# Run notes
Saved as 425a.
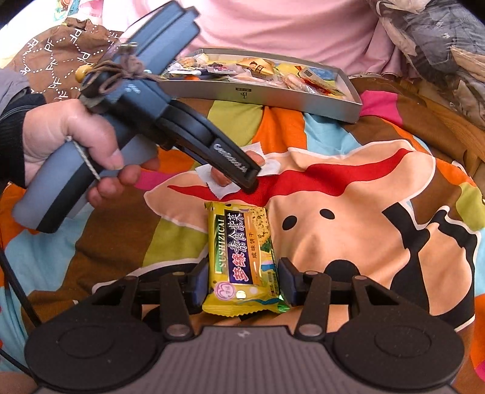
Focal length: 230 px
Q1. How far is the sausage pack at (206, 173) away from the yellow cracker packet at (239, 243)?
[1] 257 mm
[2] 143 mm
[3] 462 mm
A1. 2

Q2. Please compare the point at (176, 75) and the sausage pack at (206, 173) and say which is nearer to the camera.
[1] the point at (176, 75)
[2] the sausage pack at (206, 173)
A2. 2

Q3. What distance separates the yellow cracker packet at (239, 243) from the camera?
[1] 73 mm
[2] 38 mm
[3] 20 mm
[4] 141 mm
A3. 4

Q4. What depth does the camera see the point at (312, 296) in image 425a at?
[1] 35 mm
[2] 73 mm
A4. 2

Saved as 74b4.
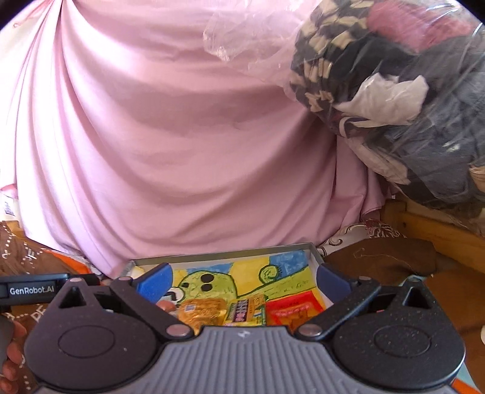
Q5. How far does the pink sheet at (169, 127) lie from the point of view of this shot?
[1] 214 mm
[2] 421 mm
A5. 2

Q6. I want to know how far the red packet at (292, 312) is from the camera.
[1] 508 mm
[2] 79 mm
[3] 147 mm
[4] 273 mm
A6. 4

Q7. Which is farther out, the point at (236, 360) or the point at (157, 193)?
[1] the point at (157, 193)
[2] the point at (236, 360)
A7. 1

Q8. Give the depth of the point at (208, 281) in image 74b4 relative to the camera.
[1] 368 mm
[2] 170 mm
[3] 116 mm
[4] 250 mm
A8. 1

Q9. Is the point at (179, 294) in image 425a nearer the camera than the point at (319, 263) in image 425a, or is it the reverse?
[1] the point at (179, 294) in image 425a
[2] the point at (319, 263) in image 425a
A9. 1

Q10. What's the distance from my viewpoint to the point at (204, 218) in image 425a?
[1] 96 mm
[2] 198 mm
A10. 2

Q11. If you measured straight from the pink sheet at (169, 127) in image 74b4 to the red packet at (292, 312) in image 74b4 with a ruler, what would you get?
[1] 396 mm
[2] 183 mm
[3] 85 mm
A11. 1

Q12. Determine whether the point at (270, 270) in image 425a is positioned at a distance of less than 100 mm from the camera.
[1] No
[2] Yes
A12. 1

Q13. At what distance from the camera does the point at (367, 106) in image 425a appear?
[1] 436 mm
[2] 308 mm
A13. 2

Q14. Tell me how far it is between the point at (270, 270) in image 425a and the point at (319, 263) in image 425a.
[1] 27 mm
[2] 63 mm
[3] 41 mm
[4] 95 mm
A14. 3

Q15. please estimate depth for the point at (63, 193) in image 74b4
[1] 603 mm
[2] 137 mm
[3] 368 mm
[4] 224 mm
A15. 3

